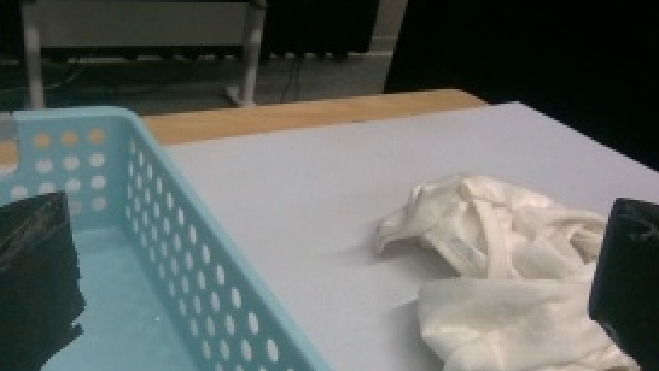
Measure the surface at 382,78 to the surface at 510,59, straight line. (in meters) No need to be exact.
1.31
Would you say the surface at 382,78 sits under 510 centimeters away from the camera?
yes
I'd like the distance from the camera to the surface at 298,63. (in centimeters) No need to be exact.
258
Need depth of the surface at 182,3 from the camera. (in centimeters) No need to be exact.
176
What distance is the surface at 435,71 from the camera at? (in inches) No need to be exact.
63
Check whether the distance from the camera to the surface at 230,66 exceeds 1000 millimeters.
yes
